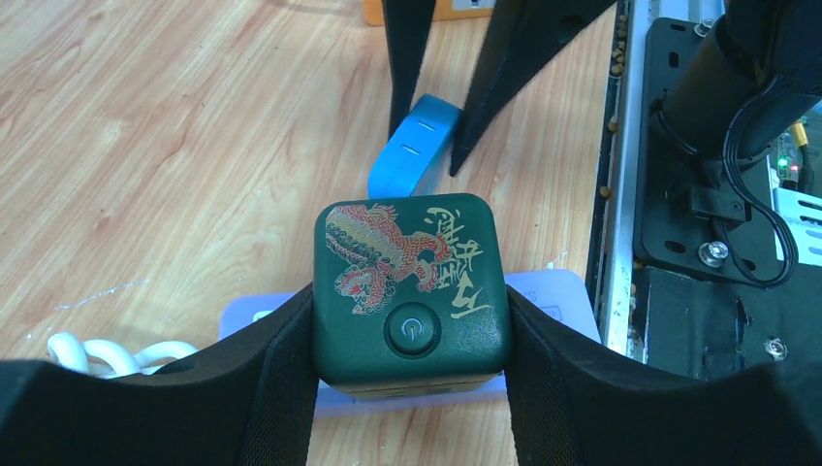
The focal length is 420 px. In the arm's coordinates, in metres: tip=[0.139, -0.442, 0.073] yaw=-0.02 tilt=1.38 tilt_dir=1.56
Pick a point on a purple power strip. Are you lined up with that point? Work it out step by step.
Purple power strip: pixel (552, 288)
Where the gripper would land if it went straight down: (416, 289)
Offset right in the picture ≈ 0.059 m
Offset up in the picture ≈ 0.014 m
Picture right, in the arm's axes = (cos(yaw), sin(yaw)) = (cos(-0.02), sin(-0.02)) = (1.000, -0.020)
Picture up, in the arm's axes = (-sin(yaw), cos(yaw)) = (0.020, 1.000)
Move = offset right × picture right + offset up × picture up = 0.059 × (1.000, -0.020) + 0.014 × (0.020, 1.000) = (0.059, 0.013) m
New position = tip + move = (0.139, -0.442) + (0.059, 0.013) = (0.198, -0.429) m
Length of the move = √(0.059² + 0.013²) = 0.060 m
Lined up (within 0.02 m)? 0.060 ≥ 0.02, so no
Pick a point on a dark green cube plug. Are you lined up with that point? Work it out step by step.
Dark green cube plug: pixel (412, 335)
Where the gripper would land if it went straight down: (416, 289)
Offset right in the picture ≈ 0.000 m
Offset up in the picture ≈ -0.025 m
Picture right, in the arm's axes = (cos(yaw), sin(yaw)) = (cos(-0.02), sin(-0.02)) = (1.000, -0.020)
Picture up, in the arm's axes = (-sin(yaw), cos(yaw)) = (0.020, 1.000)
Move = offset right × picture right + offset up × picture up = 0.000 × (1.000, -0.020) + (-0.025) × (0.020, 1.000) = (-0.001, -0.025) m
New position = tip + move = (0.139, -0.442) + (-0.001, -0.025) = (0.138, -0.467) m
Length of the move = √((-0.001)² + (-0.025)²) = 0.025 m
Lined up (within 0.02 m)? 0.025 ≥ 0.02, so no
